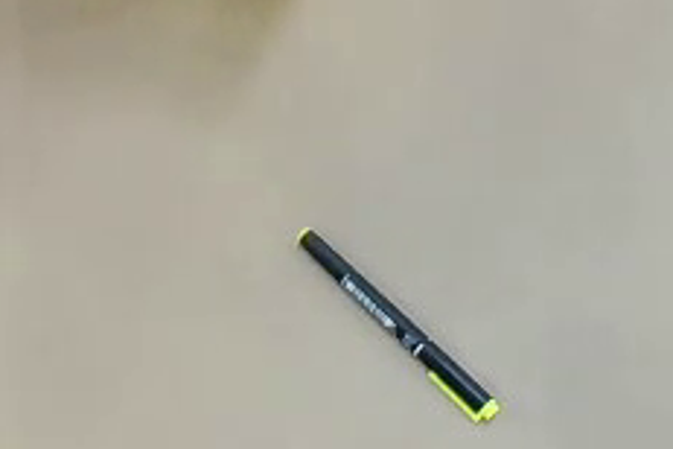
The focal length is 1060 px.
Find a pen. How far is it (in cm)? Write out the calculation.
Position in the image: (371, 298)
Edges: (305, 231), (491, 417)
Size in pixels = √((491 − 305)² + (417 − 231)²) = 263 px
True size ≈ 13.2 cm
Distance from the camera = focal length × true size ÷ size in pixels = 1060 × 13.2 ÷ 263 = 53.2 cm
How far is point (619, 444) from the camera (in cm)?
48.5
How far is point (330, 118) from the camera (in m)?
0.571
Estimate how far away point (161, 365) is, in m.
0.520
